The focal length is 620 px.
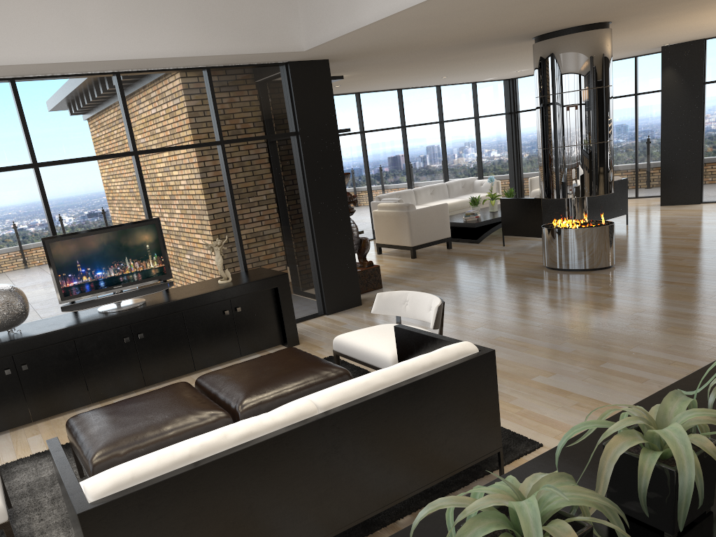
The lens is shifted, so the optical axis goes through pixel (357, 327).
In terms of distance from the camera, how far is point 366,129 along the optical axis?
38.4ft

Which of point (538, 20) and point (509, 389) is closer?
point (509, 389)

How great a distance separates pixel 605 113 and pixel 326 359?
14.0 ft

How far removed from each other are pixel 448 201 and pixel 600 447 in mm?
10954

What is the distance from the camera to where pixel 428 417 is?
117 inches

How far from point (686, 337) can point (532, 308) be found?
5.32ft

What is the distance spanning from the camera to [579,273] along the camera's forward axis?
7425mm

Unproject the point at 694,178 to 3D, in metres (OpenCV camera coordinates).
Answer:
(5.97, -2.64, 10.94)

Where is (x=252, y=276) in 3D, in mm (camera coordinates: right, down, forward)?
(-1037, -500, 6043)

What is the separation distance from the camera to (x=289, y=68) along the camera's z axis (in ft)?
20.9

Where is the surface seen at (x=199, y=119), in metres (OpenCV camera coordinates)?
(-1.55, -2.04, 6.05)

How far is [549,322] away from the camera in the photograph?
19.1 ft

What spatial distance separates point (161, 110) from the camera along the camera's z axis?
584 centimetres

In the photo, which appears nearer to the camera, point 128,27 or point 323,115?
point 128,27

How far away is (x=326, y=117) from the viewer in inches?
263

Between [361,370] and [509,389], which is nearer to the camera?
[509,389]

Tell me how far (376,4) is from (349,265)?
2977mm

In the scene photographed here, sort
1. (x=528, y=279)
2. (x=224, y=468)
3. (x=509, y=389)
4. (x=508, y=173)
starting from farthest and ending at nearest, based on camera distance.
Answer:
(x=508, y=173)
(x=528, y=279)
(x=509, y=389)
(x=224, y=468)

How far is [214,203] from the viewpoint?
247 inches

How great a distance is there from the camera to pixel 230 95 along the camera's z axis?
6.18 meters

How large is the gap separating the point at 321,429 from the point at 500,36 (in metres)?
5.69

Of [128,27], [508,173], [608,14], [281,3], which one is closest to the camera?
[128,27]

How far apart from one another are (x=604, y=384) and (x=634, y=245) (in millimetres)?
4938
